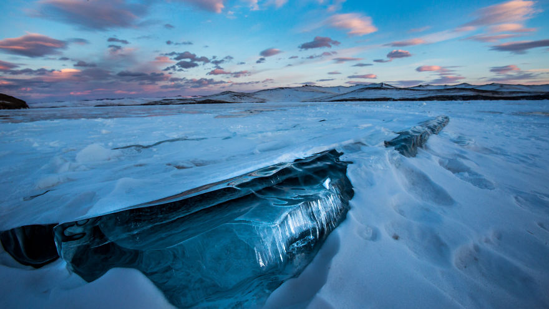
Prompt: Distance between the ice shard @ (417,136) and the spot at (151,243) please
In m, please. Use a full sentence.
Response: The actual distance between the ice shard @ (417,136) and the spot at (151,243) is close to 3.18 m.

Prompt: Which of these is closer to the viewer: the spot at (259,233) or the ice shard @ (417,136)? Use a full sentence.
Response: Looking at the spot at (259,233) and the ice shard @ (417,136), what sits nearer the lens is the spot at (259,233).

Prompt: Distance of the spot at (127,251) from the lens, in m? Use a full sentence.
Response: In this image, the depth of the spot at (127,251) is roughly 1.47 m.

